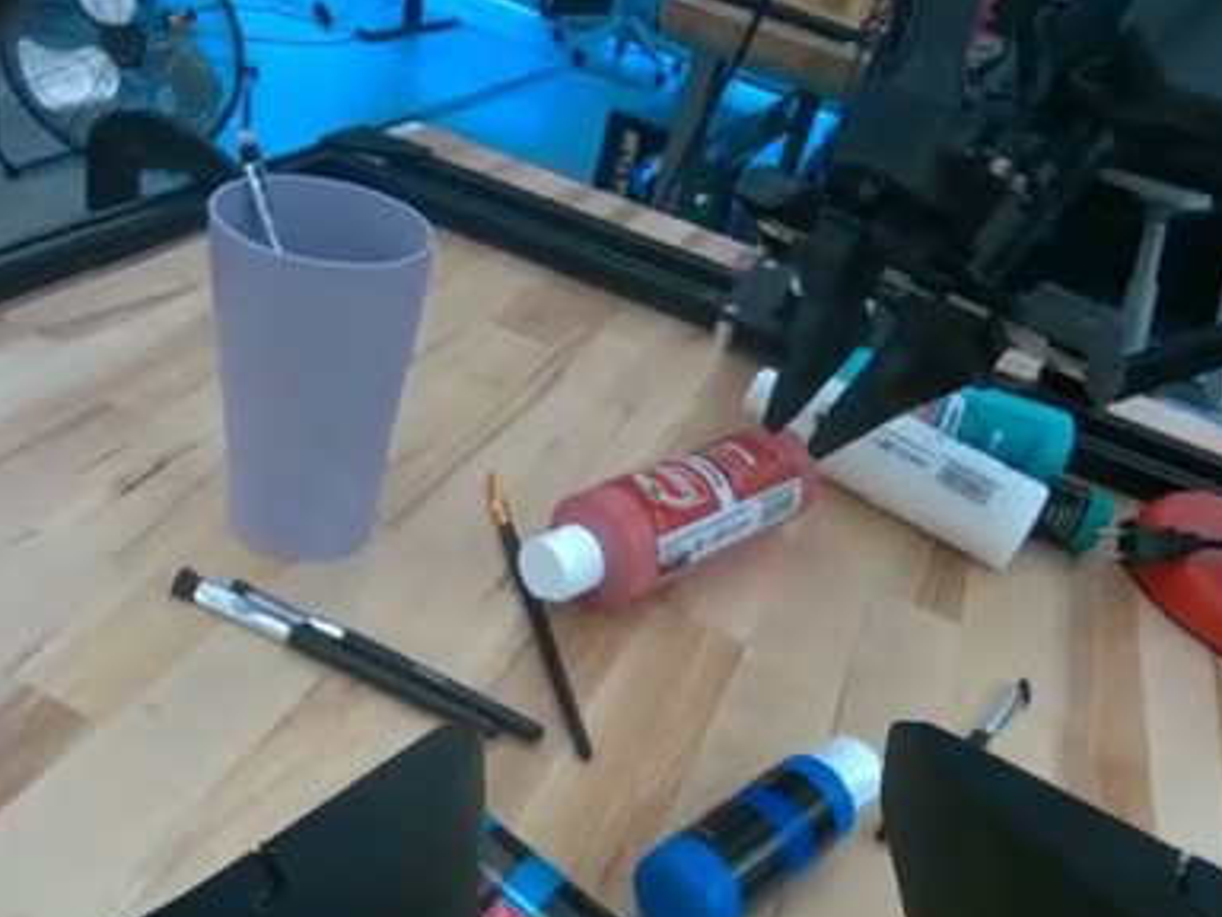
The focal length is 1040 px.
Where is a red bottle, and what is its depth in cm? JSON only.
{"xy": [650, 520], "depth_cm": 41.4}
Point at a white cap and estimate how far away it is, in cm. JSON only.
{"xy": [564, 552], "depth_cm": 39.9}
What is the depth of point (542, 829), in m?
0.338
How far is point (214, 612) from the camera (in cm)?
37.8
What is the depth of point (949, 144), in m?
0.363
